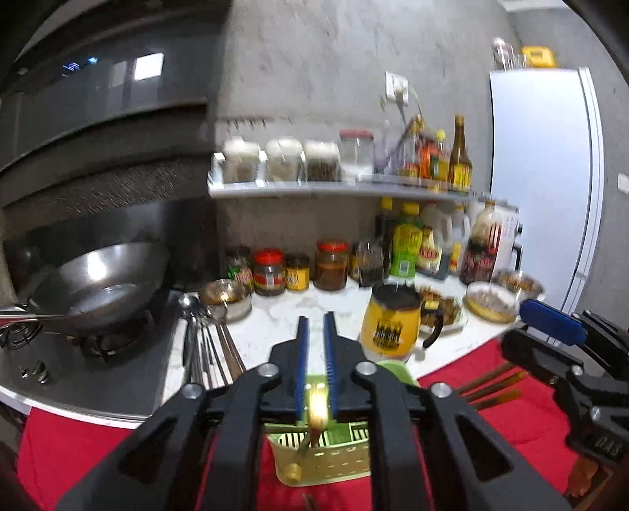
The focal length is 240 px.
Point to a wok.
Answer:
[98,291]

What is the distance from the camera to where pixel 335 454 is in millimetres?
163

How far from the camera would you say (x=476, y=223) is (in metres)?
0.66

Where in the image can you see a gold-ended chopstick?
(317,409)

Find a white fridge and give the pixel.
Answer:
(547,177)

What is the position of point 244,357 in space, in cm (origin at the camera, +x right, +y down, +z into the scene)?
(-12.8, 17.0, 41.1)

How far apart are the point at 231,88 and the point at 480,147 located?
0.96 meters

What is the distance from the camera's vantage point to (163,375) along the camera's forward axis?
33.0 centimetres

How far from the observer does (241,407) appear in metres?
0.06

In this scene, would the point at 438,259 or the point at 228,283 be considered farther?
the point at 438,259

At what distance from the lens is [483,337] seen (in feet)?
1.47

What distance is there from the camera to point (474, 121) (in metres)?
0.70

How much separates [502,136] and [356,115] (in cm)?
71.1

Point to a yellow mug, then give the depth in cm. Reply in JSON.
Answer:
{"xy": [389, 326], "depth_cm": 35.3}

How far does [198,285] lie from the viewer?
24.24 inches

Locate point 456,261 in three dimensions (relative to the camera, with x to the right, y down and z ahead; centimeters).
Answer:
(49.5, -1.2, 74.2)

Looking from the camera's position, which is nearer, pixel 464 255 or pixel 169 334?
pixel 169 334

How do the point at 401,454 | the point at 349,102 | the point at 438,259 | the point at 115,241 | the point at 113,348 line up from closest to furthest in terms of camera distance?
the point at 401,454 < the point at 113,348 < the point at 115,241 < the point at 349,102 < the point at 438,259

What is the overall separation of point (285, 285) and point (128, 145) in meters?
0.56

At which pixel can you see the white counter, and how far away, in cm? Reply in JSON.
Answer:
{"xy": [275, 330], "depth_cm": 49.7}

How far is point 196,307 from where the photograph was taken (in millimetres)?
515

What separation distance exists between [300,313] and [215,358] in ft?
0.76
